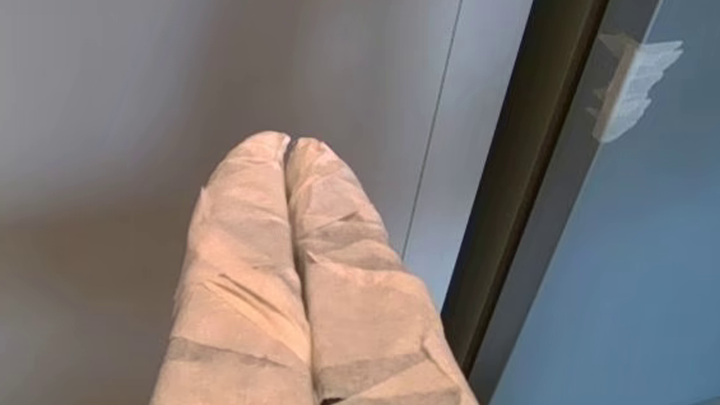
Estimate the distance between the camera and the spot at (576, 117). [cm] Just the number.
74.4
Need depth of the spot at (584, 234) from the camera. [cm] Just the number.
81.0
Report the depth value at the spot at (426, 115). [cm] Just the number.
73.9
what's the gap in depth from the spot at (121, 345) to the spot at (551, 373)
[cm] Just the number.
21.7
